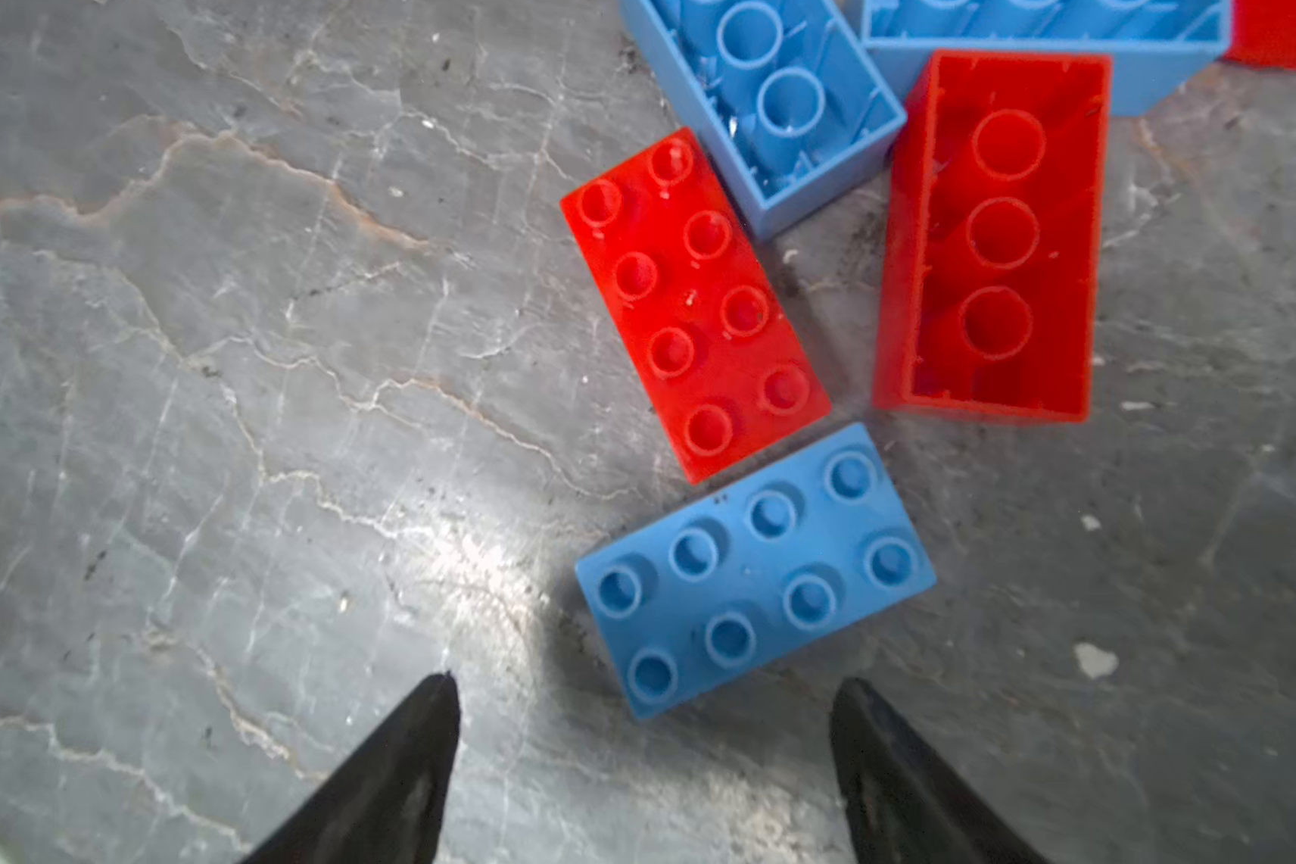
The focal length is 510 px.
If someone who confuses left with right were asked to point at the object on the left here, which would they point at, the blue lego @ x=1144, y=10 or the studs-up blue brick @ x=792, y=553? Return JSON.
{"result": "the blue lego"}

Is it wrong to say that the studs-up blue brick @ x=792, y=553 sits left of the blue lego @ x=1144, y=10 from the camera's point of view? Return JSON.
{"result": "no"}

